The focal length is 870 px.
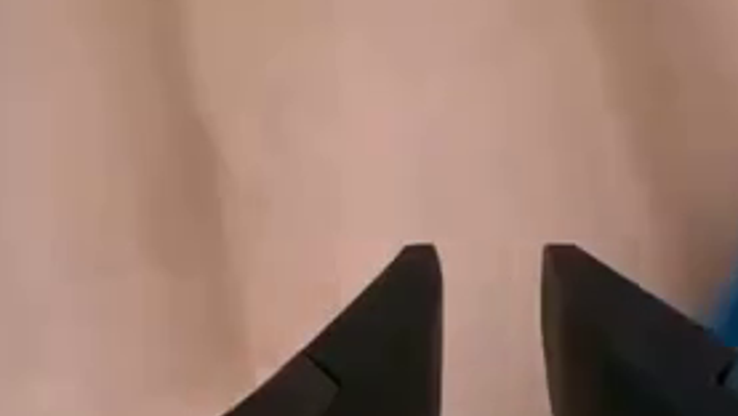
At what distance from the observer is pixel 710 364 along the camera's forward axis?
0.07m

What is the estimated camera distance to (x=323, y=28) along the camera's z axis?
0.24 metres

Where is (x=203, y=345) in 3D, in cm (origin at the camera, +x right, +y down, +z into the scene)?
(-4.3, 3.6, 23.6)

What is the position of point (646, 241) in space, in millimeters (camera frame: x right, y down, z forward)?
(69, 8, 213)

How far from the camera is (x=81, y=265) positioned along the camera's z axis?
24.8 cm

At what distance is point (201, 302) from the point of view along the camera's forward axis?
238 millimetres

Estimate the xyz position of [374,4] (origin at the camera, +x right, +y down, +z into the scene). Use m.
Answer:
(0.002, -0.058, 0.240)

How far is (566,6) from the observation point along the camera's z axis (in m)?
0.23

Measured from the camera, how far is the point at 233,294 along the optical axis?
236 millimetres

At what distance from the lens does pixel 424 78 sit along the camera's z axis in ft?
0.77

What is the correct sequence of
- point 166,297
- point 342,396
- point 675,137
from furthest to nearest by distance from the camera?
point 166,297 > point 675,137 > point 342,396

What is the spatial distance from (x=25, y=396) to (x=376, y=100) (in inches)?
4.92

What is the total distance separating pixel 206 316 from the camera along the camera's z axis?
237 mm

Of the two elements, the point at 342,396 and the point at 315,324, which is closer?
the point at 342,396

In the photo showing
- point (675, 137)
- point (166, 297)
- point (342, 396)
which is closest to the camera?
point (342, 396)

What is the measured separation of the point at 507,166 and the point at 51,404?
0.453ft

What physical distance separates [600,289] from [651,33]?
0.487 ft

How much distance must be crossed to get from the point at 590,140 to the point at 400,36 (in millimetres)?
59

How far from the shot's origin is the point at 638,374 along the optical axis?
78 mm

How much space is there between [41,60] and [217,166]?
6.8 cm

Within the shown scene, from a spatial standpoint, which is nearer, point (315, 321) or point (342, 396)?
point (342, 396)

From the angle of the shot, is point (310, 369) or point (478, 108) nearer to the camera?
point (310, 369)

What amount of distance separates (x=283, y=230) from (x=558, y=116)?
0.08 meters
